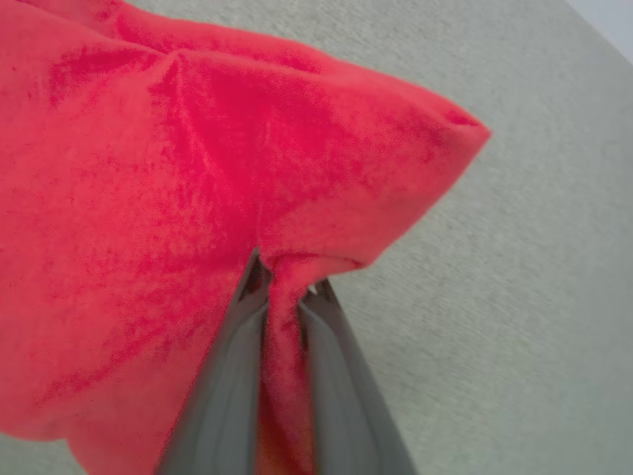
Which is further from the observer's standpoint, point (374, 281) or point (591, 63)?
point (591, 63)

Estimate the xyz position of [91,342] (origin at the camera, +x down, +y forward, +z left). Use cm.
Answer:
(4.0, 11.4, 8.6)

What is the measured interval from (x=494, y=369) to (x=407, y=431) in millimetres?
66

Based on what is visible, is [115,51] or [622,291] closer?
[115,51]

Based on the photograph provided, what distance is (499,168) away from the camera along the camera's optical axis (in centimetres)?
21.7

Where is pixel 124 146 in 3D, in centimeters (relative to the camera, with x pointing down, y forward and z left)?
(-3.7, 12.3, 7.8)

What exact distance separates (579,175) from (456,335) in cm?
16.0

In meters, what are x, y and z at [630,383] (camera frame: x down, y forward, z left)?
(0.110, 0.258, -0.237)

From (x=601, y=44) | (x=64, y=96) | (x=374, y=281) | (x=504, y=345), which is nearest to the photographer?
(x=64, y=96)

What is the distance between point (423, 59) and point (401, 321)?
0.515 ft

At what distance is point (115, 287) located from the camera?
0.389 feet

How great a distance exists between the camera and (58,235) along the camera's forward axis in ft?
0.380

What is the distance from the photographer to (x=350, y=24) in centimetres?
18.5

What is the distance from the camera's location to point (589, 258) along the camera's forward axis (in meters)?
0.245

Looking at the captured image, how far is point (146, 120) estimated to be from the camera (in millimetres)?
123

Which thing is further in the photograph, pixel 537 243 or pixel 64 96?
pixel 537 243

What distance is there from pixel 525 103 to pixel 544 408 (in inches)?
8.00

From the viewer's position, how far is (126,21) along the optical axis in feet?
0.431

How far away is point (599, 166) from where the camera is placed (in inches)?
10.36

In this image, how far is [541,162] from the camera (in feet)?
0.771

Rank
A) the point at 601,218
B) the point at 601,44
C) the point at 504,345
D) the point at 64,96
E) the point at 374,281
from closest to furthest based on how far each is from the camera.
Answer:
1. the point at 64,96
2. the point at 374,281
3. the point at 504,345
4. the point at 601,218
5. the point at 601,44

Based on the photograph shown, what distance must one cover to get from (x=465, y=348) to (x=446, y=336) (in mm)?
15

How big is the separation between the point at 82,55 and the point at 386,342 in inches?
7.60
